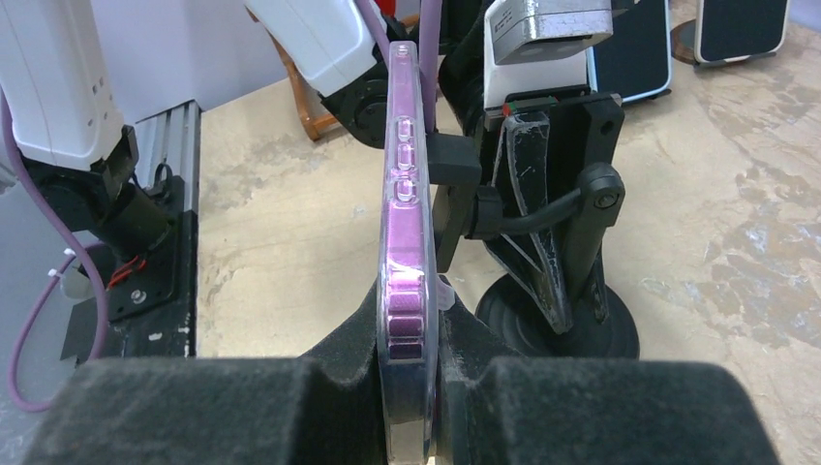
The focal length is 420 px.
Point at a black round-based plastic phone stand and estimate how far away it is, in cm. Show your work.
Location: (508, 312)
Opposite edges: (476, 310), (636, 330)
Span in pixels = √((636 - 476)² + (330 - 310)²) = 161 px
Physical span ≈ 11.0 cm
Depth = focal length · physical span / span in pixels = 420 · 11.0 / 161 = 28.7 cm
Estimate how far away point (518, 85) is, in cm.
21.9
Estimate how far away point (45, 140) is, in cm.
32.3
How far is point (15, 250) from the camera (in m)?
0.521
